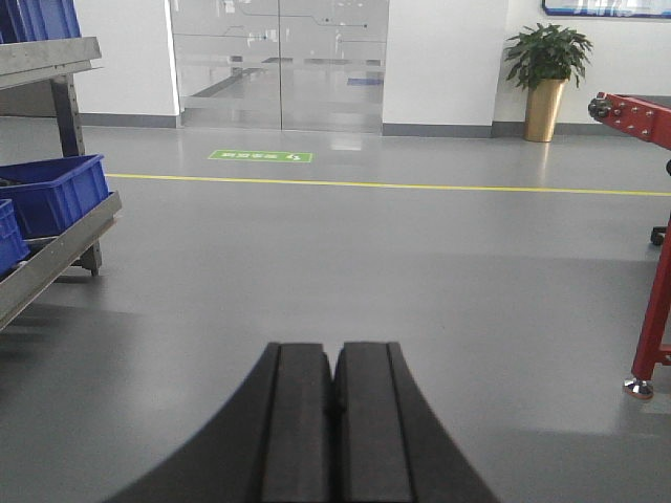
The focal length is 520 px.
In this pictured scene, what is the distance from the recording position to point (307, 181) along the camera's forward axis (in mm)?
3236

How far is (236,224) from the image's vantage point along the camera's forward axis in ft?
8.431

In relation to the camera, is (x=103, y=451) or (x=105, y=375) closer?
(x=103, y=451)

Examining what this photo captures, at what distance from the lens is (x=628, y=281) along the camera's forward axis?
6.935ft

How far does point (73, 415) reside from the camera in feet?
4.496

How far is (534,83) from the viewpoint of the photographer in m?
4.235

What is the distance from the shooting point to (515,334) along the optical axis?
1741mm

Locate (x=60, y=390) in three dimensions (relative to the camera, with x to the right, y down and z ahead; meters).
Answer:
(-0.731, 0.451, 1.456)

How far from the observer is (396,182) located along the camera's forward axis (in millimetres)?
3245

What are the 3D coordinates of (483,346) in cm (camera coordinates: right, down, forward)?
(51.7, 38.1, 168.0)

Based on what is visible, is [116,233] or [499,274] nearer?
[499,274]

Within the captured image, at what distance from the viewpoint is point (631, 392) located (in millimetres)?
1492

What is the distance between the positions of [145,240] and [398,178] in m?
1.658

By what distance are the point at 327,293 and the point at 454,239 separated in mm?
804

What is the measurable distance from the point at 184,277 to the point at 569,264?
63.66 inches

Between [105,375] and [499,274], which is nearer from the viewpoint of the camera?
[105,375]

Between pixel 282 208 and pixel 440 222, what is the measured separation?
33.03 inches
